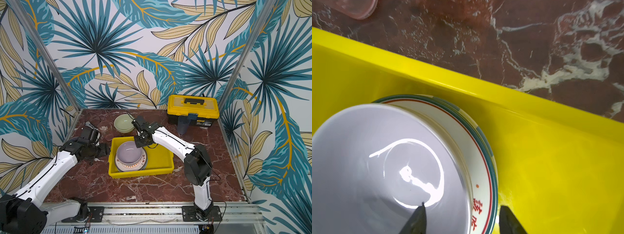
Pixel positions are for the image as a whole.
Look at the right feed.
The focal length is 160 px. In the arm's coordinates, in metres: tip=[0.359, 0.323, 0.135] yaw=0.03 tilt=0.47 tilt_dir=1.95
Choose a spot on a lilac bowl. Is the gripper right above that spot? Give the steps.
Lilac bowl: pixel (373, 179)
Where the gripper would land: (465, 193)
Offset right in the picture: about -0.111 m
Offset up in the picture: about -0.015 m (measured in the arm's xy plane; from this camera angle, the point appears above the landing spot)
Picture right, in the arm's axes = (cos(yaw), sin(yaw)) = (cos(0.03), sin(0.03)) = (1.000, 0.030)
Picture up, in the arm's axes = (-sin(yaw), cos(yaw)) = (-0.030, 1.000)
Move = offset right * picture right + offset up * picture up = -0.111 * (1.000, 0.030) + (-0.015) * (-0.030, 1.000) = (-0.111, -0.018) m
Target = tip + move = (0.359, 0.323) + (-0.111, -0.018) = (0.248, 0.305) m
Length of the move = sqrt((-0.111)^2 + (-0.018)^2) = 0.112 m
Lined up (within 0.02 m)? 0.112 >= 0.02, so no
